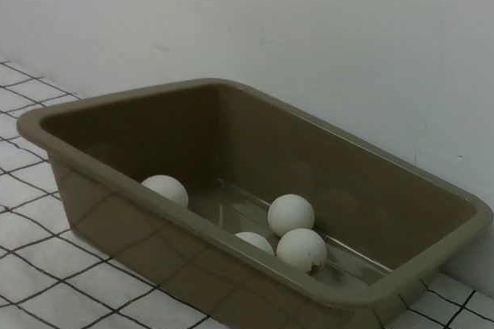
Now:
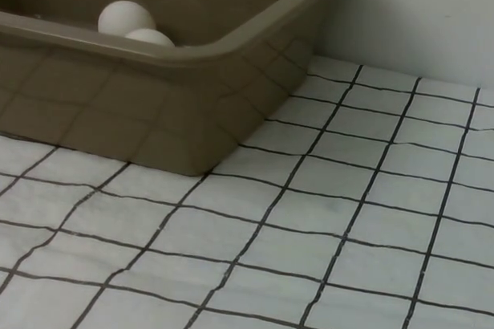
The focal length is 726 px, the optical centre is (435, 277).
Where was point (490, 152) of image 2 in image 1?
out of view
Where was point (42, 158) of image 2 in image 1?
[193, 325]
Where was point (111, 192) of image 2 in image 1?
out of view
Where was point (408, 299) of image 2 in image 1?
out of view
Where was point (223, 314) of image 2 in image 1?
out of view
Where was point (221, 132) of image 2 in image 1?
out of view
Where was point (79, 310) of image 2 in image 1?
out of view
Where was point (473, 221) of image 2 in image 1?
out of view
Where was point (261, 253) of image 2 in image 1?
out of view
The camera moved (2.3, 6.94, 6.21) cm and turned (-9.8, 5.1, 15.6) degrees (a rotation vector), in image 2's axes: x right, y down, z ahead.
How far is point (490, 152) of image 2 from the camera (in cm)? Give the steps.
In image 1: out of view, so can't triangulate
Depth: about 50.2 cm
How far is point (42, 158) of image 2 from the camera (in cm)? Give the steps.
In image 1: (193, 325)
Lens distortion: small
Without the rotation = (193, 325) rotated by (9.8, -5.1, -15.6) degrees = (126, 276)
Shift in y = 276 - 158 = 118 px
Pixels from centre = 276 - 277 = -1 px
Depth = (focal length * move down - pixels from centre * move ahead) / shift = (726 * 6.94 - (-1) * 6.21) / 118 = (5038.44 - (-6.21)) / 118 = 5044.65 / 118 = 42.8 cm
